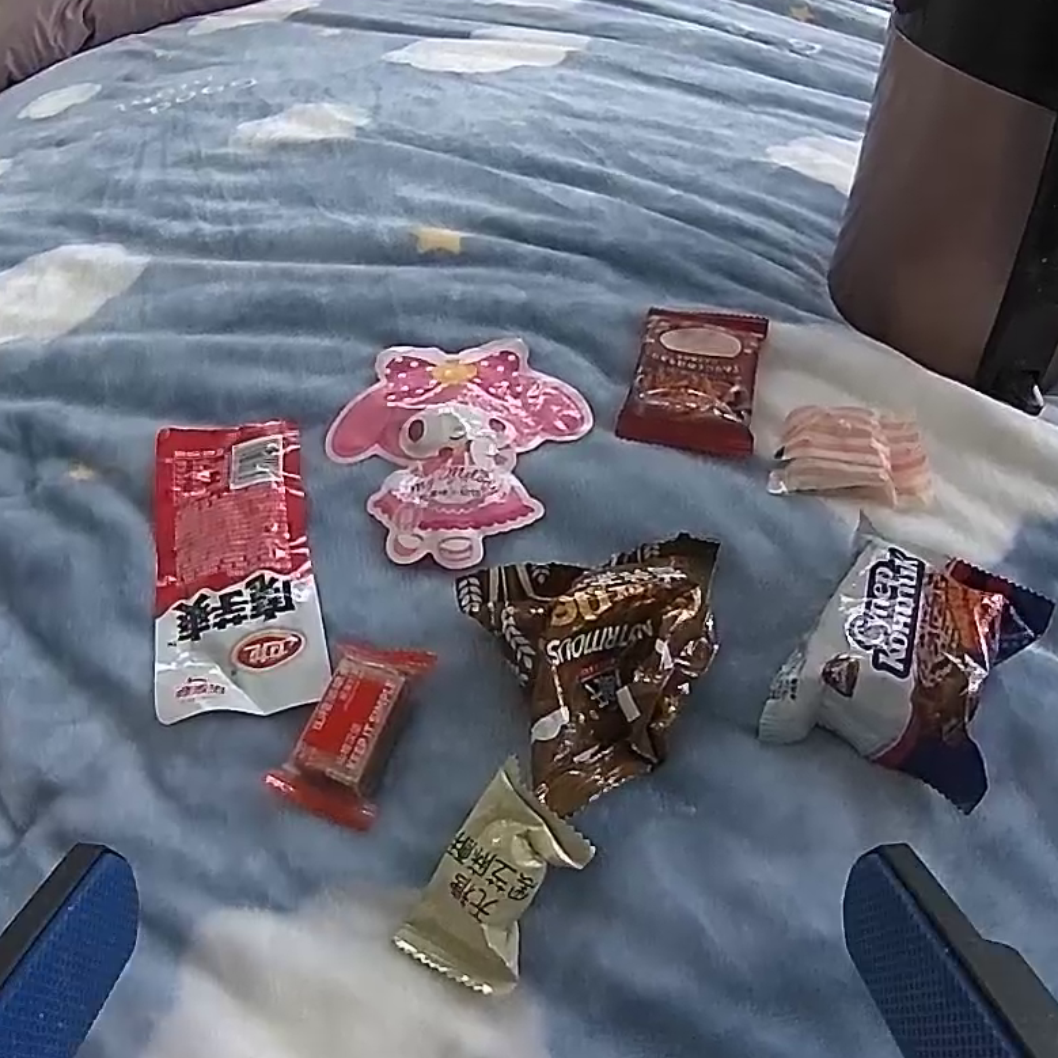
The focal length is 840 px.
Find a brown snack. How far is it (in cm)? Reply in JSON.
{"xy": [605, 647], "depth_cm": 25.4}
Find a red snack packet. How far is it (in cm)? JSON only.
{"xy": [333, 770], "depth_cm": 25.1}
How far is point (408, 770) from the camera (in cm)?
25.8
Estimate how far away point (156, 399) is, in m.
0.36
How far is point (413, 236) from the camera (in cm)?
41.7
